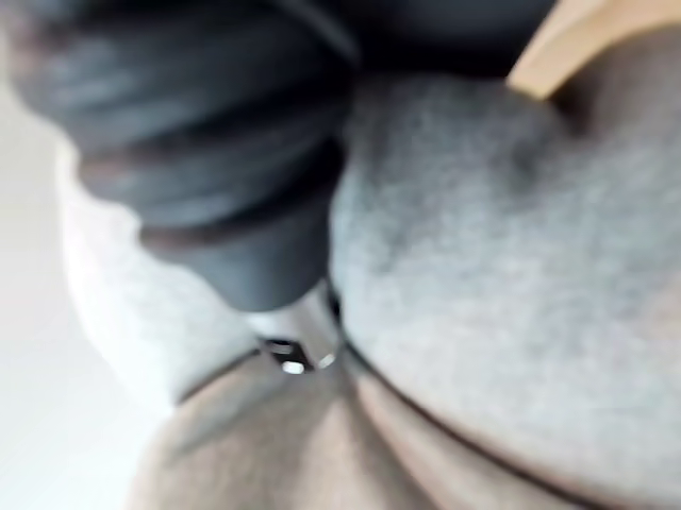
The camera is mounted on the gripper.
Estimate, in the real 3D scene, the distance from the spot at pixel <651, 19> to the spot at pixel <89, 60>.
The spot at pixel <89, 60> lies at a distance from the spot at pixel <651, 19> of about 143 millimetres.
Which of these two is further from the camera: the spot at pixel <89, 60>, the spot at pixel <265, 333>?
Of the spot at pixel <89, 60> and the spot at pixel <265, 333>, the camera is farther from the spot at pixel <265, 333>.
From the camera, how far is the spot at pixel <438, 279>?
From the viewpoint of this photo, the spot at pixel <438, 279> is 67 millimetres away.
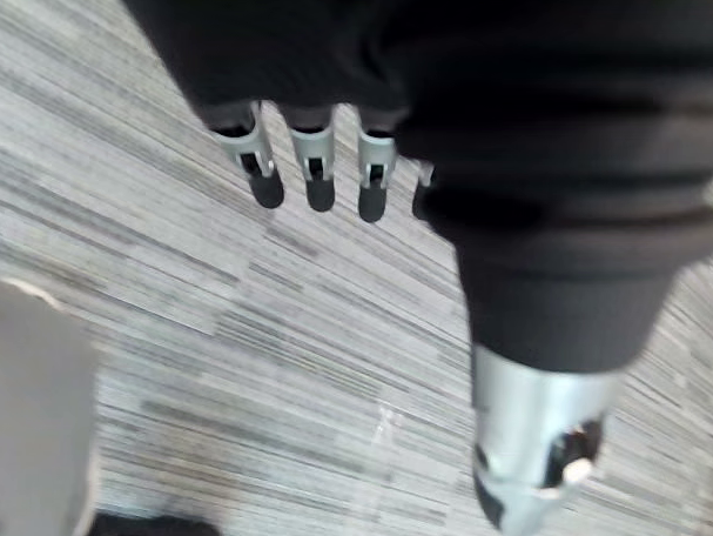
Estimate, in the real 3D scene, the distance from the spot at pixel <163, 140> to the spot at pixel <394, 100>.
The spot at pixel <394, 100> lies at a distance from the spot at pixel <163, 140> of about 562 millimetres.
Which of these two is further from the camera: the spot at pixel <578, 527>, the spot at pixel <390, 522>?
Of the spot at pixel <578, 527> and the spot at pixel <390, 522>, the camera is farther from the spot at pixel <578, 527>.
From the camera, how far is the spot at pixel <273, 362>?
From the viewpoint of this photo, the spot at pixel <273, 362> is 566 millimetres away.
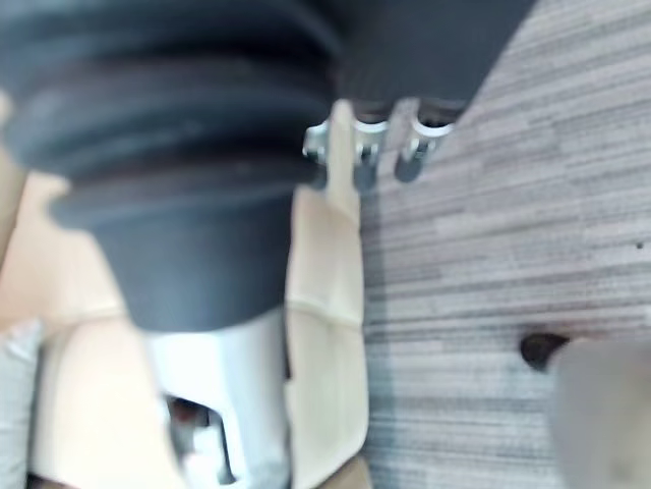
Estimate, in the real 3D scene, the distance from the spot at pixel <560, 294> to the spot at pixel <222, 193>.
The spot at pixel <222, 193> lies at a distance from the spot at pixel <560, 294> of about 633 millimetres.
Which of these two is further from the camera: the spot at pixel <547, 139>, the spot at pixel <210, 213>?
Of the spot at pixel <547, 139> and the spot at pixel <210, 213>, the camera is farther from the spot at pixel <547, 139>.
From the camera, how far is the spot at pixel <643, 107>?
From the viewpoint of this photo, the spot at pixel <643, 107> is 530 millimetres away.
